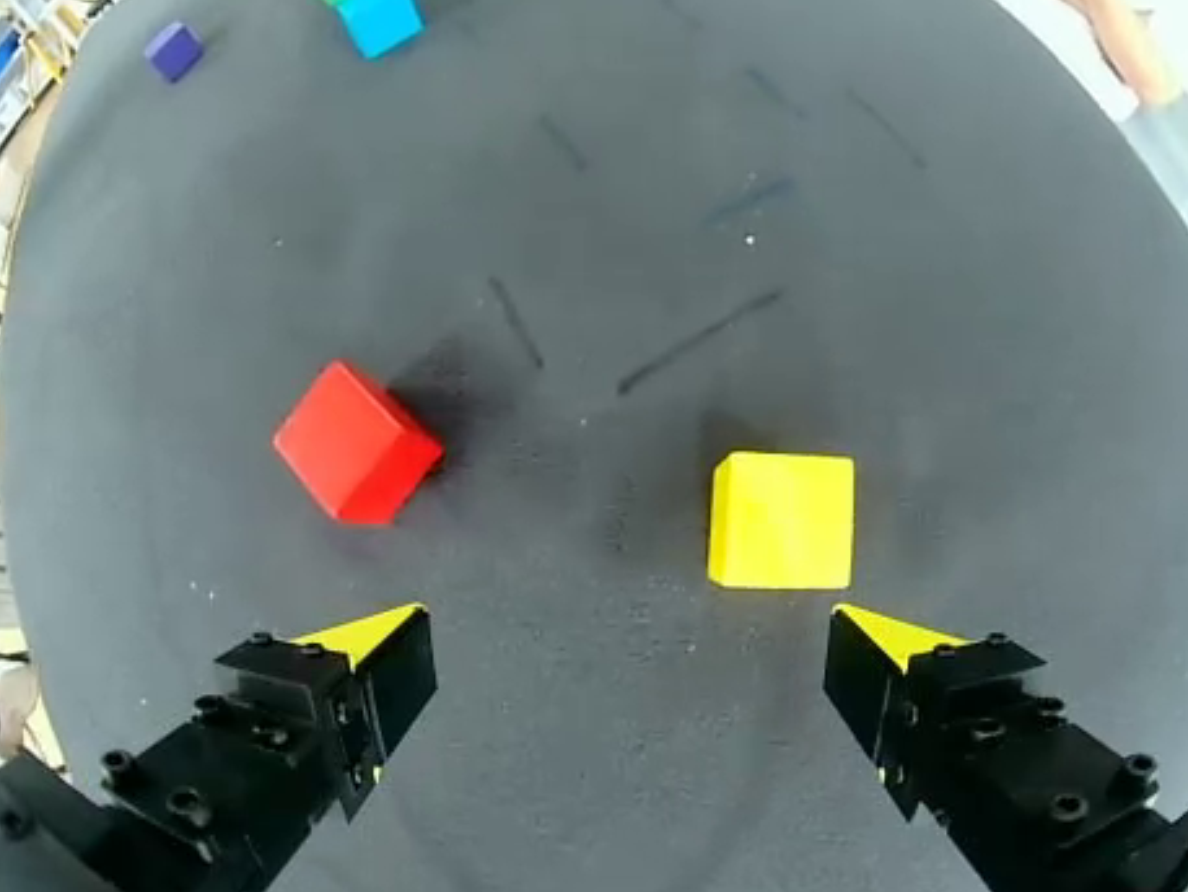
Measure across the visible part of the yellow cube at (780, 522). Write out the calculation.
Real span ≈ 3.1 cm
Endpoints: (780, 452), (780, 589)
Span in the image = 589 − 452 = 137 px
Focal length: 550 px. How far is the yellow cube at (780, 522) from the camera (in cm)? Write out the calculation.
Depth = focal length × real span / span in the image = 550 × 3.1 / 137 = 12.4 cm
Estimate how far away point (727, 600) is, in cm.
14.3
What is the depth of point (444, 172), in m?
0.173
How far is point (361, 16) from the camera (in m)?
0.167
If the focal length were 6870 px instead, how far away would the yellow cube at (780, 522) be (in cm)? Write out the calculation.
Depth = focal length × real span / span in the image = 6870 × 3.1 / 137 = 155.5 cm
